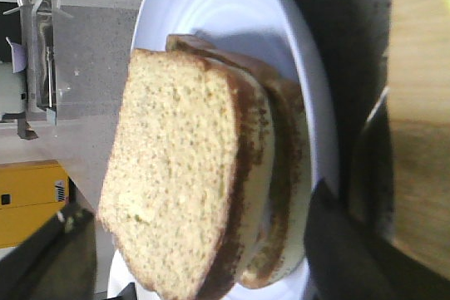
In the image from the wrist camera, what shift lines the gripper up on the wooden cutting board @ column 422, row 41? -> Shift 6 centimetres right and 5 centimetres up.
In the approach direction, what's the distance between the fingertips and the wooden cutting board? -> 2 centimetres forward.
